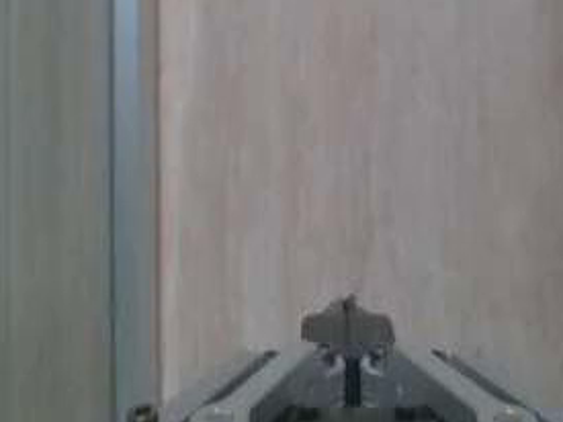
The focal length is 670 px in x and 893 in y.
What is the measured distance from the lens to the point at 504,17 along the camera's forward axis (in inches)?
22.38

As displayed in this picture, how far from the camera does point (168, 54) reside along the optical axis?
62.7 cm

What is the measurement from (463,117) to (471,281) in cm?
11.0

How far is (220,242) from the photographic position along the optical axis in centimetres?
63.3

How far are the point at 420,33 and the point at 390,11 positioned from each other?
32mm

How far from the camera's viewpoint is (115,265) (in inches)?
23.64

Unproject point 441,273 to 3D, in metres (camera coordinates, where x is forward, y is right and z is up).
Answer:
(0.596, 0.144, -0.041)

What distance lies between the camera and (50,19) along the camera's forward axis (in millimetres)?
451

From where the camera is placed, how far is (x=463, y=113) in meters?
0.581

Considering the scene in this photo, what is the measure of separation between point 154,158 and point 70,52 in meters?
0.163

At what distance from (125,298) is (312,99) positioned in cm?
21.4

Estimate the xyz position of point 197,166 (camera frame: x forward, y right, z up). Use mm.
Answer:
(633, -78, 32)

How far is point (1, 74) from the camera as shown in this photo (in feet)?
1.589

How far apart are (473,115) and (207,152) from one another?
24.6 centimetres

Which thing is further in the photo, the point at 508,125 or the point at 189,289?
the point at 189,289

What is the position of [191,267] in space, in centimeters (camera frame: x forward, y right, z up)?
(64.0, -8.4, -3.8)

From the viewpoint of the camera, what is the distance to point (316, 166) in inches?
24.04

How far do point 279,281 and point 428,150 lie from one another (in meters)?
0.164

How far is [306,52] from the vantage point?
606 millimetres

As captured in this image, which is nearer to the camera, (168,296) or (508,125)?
(508,125)
